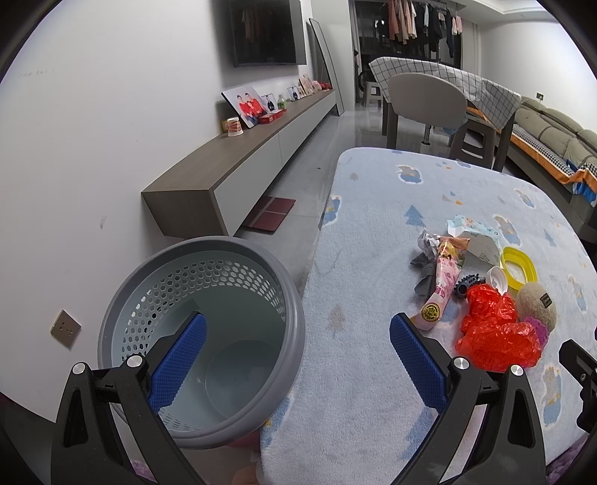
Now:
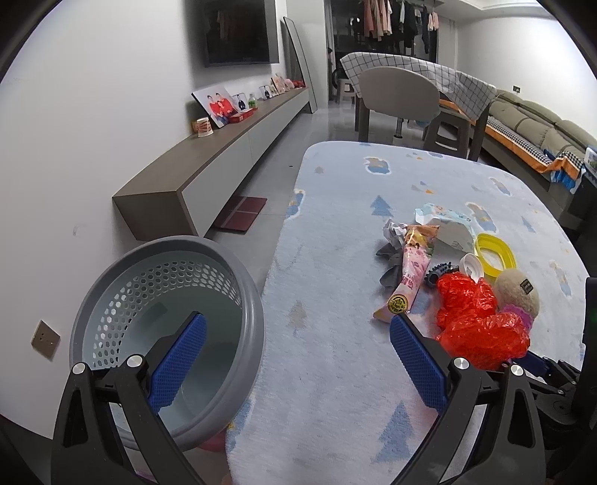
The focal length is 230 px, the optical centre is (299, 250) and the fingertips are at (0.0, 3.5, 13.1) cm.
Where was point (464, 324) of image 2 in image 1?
[484, 329]
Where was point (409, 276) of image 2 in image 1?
[442, 286]
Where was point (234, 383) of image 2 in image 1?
[276, 382]
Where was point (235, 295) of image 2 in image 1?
[273, 296]
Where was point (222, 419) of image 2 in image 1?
[260, 417]
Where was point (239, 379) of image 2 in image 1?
[281, 378]
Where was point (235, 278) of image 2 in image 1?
[277, 279]
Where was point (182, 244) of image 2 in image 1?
[220, 244]
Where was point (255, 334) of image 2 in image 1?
[297, 334]
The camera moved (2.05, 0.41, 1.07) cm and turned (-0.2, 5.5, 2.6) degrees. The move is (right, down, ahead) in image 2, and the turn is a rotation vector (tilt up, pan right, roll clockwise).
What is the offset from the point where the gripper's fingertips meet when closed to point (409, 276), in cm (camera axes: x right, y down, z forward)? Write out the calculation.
Match in image 1: (442, 286)
Lens distortion: too large to triangulate
Estimated depth ≈ 19.8 cm
Right of the camera ≈ 10.4 cm
Down from the camera ≈ 2.5 cm
From the fingertips = (right, down, depth) − fingertips = (10.4, 2.5, 19.8) − (0.0, 3.5, 13.1) = (10.4, -1.0, 6.7) cm
Between the fingers? no
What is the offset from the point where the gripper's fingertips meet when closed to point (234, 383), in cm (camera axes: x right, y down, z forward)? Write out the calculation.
Match in image 1: (276, 382)
Lens distortion: too large to triangulate
Estimated depth ≈ 14.9 cm
Right of the camera ≈ -4.9 cm
Down from the camera ≈ 10.2 cm
From the fingertips = (right, down, depth) − fingertips = (-4.9, 10.2, 14.9) − (0.0, 3.5, 13.1) = (-4.9, 6.7, 1.8) cm
Between the fingers? no
